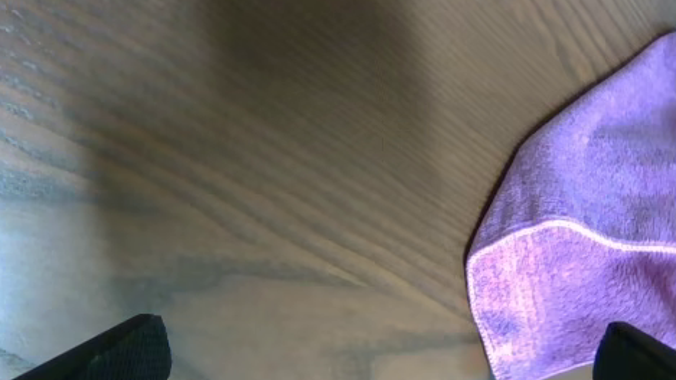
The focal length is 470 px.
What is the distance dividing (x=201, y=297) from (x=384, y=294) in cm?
9.3

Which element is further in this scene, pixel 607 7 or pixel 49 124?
pixel 607 7

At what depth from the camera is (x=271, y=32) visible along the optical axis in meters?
0.199

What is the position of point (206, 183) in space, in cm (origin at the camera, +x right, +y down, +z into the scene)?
(-5.2, -0.3, 19.4)

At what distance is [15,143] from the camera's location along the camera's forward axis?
162 mm

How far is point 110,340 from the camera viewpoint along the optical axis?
0.273ft

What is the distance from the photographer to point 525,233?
0.914ft

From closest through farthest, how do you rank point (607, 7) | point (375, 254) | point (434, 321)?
point (375, 254), point (434, 321), point (607, 7)

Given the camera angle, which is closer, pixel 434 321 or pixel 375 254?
pixel 375 254

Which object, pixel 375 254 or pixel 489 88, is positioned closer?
pixel 375 254

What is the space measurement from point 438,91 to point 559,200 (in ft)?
0.360

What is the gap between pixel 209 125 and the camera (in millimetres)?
192

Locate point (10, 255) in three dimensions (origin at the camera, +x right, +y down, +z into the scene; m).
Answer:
(-0.109, 0.022, 0.165)

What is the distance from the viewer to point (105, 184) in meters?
0.177

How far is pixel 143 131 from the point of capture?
0.180 metres

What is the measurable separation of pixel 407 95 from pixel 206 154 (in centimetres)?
10.4

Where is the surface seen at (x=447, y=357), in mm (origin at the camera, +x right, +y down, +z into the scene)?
(65, 98, 272)

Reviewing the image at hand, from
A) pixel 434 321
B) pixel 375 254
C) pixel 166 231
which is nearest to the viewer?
pixel 166 231

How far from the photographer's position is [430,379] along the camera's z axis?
267 mm

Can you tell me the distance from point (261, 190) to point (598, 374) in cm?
14.8

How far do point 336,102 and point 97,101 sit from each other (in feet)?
0.317

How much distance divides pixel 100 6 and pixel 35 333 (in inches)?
4.56

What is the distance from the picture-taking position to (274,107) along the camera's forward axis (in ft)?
0.669
